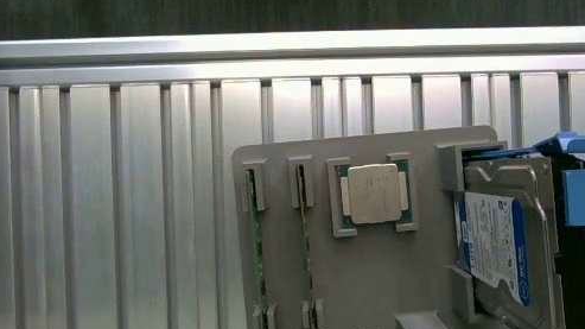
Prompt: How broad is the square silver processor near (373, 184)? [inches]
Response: 1.5 in

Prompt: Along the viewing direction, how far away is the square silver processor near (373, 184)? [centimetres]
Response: 34.9 cm

